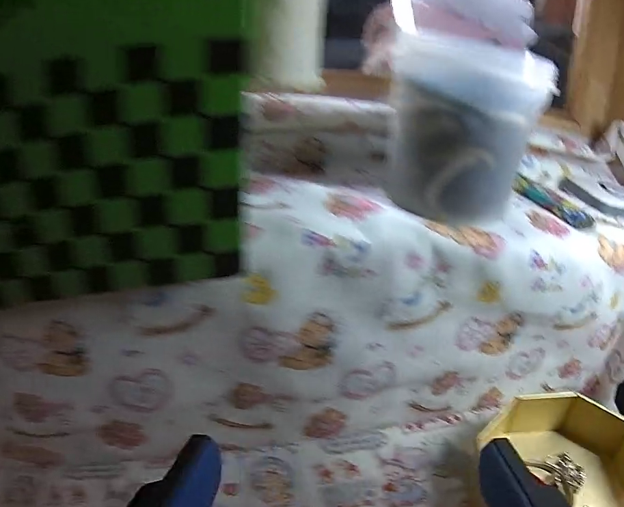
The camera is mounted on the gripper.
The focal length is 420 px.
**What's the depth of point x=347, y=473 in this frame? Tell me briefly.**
The camera sees point x=347, y=473 at a depth of 232 mm.

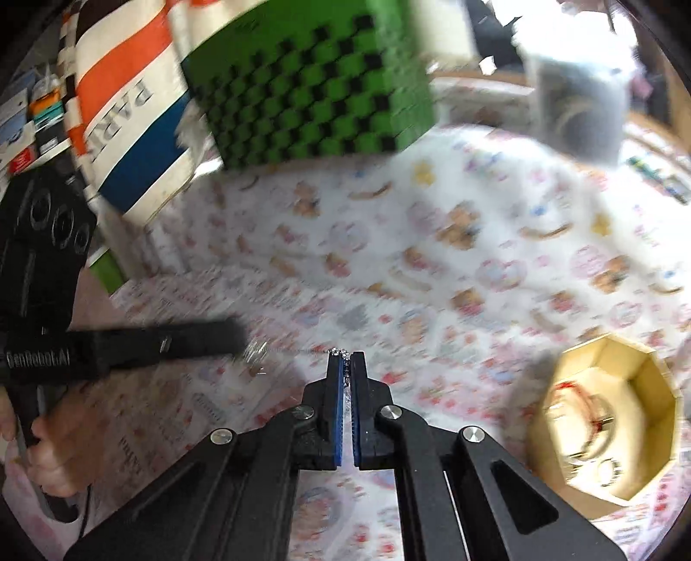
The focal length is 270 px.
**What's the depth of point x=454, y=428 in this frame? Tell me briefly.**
The camera sees point x=454, y=428 at a depth of 146 mm.

